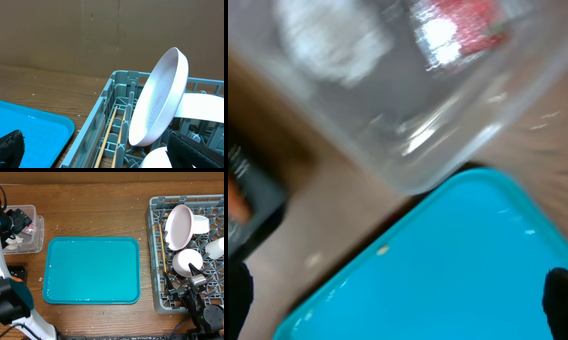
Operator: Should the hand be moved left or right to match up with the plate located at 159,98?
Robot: Right, judging by the image.
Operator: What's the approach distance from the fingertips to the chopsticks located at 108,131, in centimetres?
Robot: Around 18.0 cm forward.
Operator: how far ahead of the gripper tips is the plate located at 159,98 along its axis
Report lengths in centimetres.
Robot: Roughly 18.1 cm ahead of the tips.
